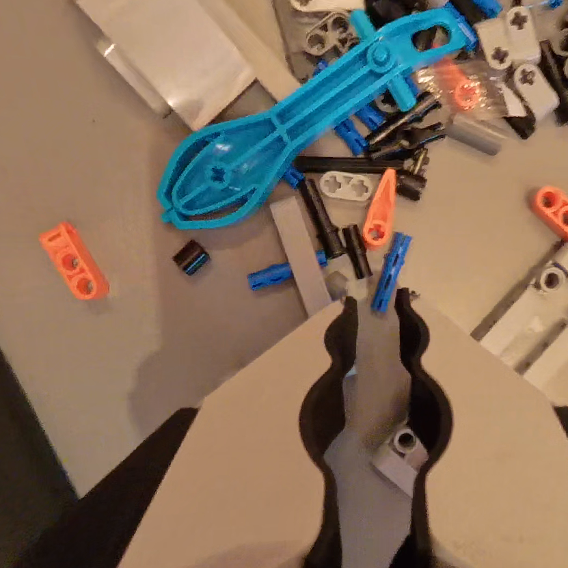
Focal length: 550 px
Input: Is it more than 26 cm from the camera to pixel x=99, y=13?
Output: No
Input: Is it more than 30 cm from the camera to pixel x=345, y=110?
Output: No
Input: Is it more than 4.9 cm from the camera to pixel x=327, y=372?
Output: Yes
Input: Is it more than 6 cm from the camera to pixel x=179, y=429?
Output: Yes
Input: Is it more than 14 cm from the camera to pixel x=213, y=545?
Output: No
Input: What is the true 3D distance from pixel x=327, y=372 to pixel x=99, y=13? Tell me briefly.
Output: The distance separating pixel x=327, y=372 and pixel x=99, y=13 is roughly 4.6 in.
